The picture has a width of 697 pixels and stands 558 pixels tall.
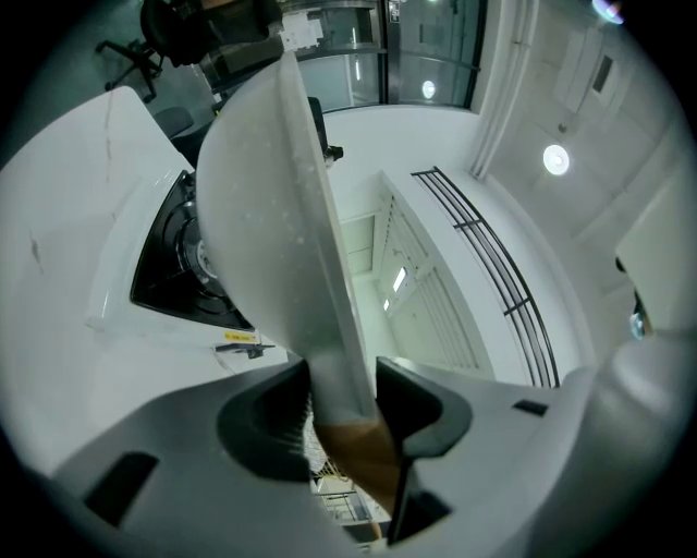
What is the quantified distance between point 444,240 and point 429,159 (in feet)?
6.63

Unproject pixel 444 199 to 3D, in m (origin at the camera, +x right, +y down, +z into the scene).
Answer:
(1.772, -1.389, 2.528)

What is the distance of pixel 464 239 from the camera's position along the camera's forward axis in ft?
7.24

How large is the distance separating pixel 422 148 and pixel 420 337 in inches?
164.69

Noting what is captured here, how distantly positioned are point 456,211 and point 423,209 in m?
0.76

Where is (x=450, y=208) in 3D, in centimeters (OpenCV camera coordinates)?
(180.2, -118.9, 244.1)

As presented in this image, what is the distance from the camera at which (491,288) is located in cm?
186.4

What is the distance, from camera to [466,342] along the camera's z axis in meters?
2.09

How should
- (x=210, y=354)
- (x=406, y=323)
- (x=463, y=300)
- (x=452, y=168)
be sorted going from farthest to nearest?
1. (x=406, y=323)
2. (x=452, y=168)
3. (x=463, y=300)
4. (x=210, y=354)

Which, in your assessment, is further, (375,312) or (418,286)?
(375,312)

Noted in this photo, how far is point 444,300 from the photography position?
248.0cm

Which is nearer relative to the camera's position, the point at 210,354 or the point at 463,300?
the point at 210,354

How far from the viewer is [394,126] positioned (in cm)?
207.1

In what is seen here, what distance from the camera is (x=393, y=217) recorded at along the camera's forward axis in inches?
139.83

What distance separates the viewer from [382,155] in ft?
8.20

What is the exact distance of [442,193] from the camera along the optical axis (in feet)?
8.52

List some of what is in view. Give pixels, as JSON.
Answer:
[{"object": "pan", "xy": [272, 218]}, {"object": "black stove", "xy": [174, 262]}]

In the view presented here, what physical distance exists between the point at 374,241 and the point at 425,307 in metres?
2.41
